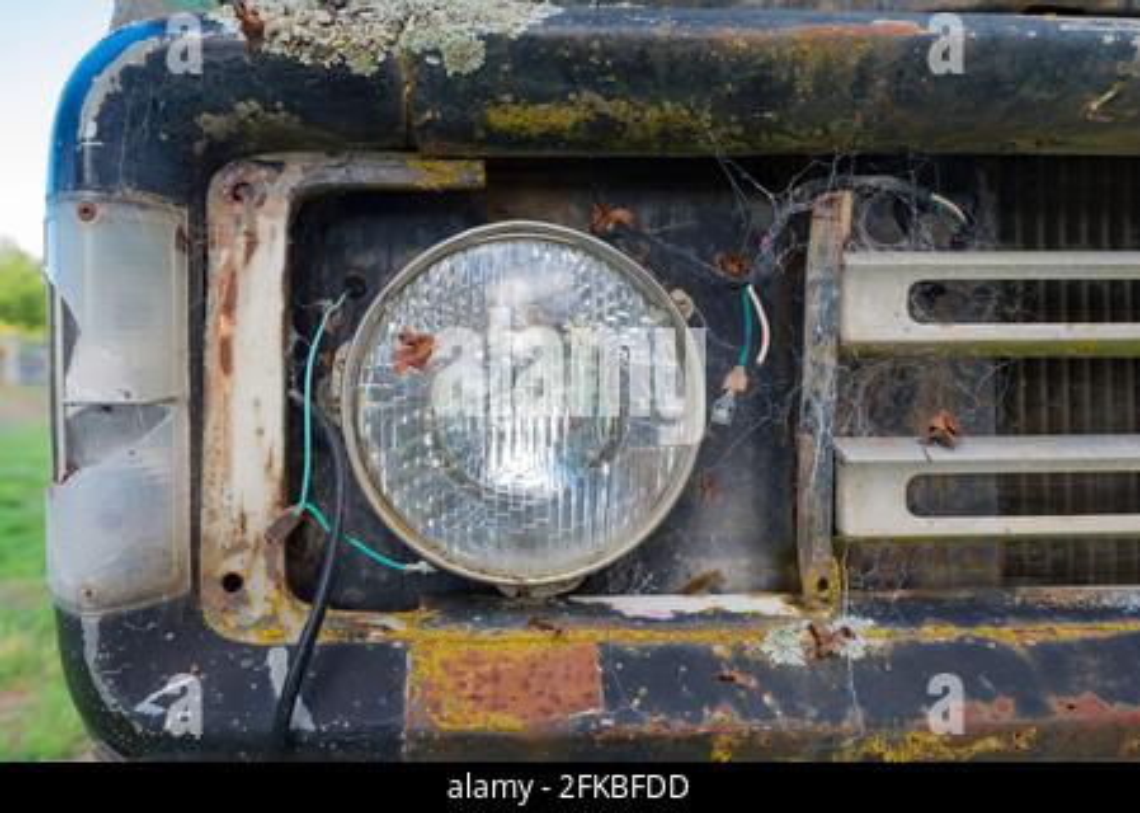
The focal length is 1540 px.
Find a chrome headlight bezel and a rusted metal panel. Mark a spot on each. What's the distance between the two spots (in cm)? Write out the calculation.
Chrome headlight bezel: pixel (369, 344), depth ~ 75.0 cm
Rusted metal panel: pixel (262, 369), depth ~ 75.9 cm
Difference across the image ~ 5.5 cm
Depth difference = 75.9 - 75.0 = 0.9 cm
Total distance = sqrt(difference across the image**2 + depth difference**2) = sqrt(5.5**2 + 0.9**2) = 5.6 cm
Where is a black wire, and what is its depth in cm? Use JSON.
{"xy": [321, 583], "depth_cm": 74.1}
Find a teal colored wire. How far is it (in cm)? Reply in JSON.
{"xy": [308, 448], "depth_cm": 77.0}
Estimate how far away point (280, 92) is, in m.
0.731
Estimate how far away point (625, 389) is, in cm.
75.6
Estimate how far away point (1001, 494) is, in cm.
84.9
